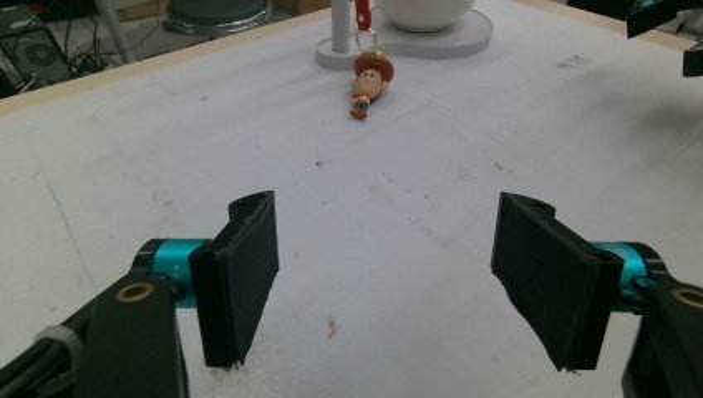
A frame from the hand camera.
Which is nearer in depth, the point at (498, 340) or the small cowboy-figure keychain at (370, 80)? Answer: The nearer one is the point at (498, 340).
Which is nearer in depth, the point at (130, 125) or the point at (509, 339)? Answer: The nearer one is the point at (509, 339).
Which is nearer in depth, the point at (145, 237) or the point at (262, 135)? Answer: The nearer one is the point at (145, 237).
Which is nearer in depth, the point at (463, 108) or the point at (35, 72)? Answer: The nearer one is the point at (463, 108).
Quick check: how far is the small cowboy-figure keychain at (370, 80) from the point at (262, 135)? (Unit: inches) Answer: It comes to 4.5 inches.
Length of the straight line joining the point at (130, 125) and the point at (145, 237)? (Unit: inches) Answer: About 5.6 inches, straight-line.
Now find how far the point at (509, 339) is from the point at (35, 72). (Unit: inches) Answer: My estimate is 67.8 inches.
